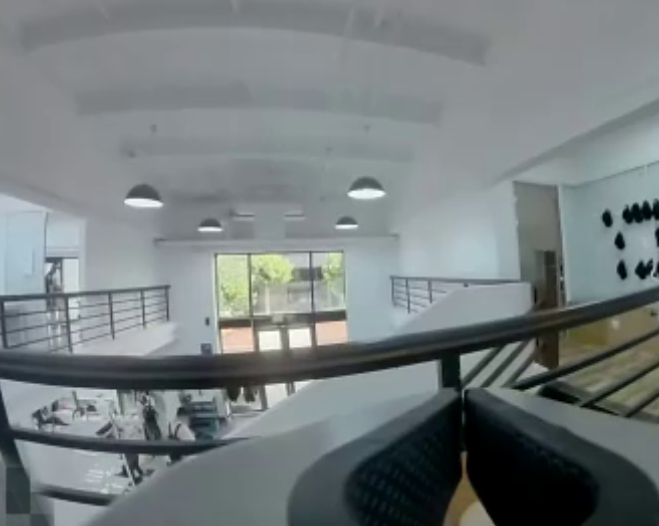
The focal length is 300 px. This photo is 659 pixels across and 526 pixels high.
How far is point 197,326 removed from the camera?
25.520ft

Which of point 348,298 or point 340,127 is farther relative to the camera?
point 348,298

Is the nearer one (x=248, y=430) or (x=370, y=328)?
(x=248, y=430)

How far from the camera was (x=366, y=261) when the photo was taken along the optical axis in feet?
23.367

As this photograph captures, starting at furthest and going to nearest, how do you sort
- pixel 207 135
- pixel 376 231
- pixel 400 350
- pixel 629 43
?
1. pixel 376 231
2. pixel 207 135
3. pixel 629 43
4. pixel 400 350

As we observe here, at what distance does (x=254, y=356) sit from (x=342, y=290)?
6.652 m

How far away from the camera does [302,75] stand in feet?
12.470

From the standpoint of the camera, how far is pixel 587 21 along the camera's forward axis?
1.367m

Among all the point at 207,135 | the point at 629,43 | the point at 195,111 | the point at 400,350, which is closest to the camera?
the point at 400,350

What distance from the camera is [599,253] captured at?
10.215ft

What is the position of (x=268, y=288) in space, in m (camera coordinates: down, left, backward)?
(0.576, 1.420, -7.475)

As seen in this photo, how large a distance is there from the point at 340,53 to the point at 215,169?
12.956 ft

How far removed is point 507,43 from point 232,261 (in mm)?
6964

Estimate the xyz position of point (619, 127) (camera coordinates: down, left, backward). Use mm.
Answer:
(-1085, -2125, -1464)

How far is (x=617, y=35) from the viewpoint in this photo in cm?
114.7

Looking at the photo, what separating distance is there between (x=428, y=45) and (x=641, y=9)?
2.244 m

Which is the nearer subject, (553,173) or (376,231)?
(553,173)

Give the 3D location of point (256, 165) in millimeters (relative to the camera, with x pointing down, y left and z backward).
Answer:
(-1913, 1538, -6316)

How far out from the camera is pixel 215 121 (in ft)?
15.945

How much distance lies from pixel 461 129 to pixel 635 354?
3.713 metres

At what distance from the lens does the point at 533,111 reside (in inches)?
87.37

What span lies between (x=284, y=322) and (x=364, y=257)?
7.943 feet

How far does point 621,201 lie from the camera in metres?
2.673
